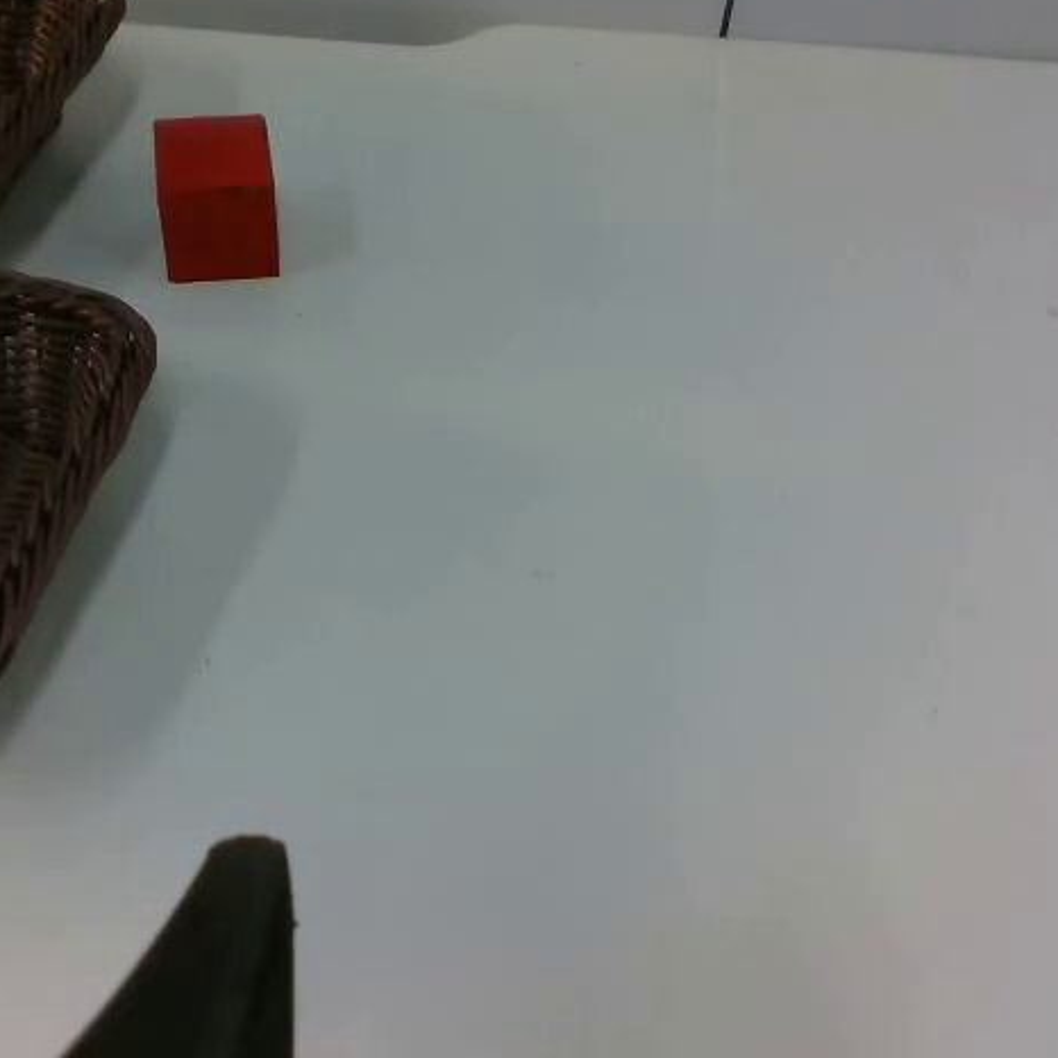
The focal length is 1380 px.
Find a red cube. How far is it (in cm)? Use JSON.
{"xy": [212, 162], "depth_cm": 57.0}
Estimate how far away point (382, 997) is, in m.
0.392
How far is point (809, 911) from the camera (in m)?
0.408
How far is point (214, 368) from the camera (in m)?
0.563
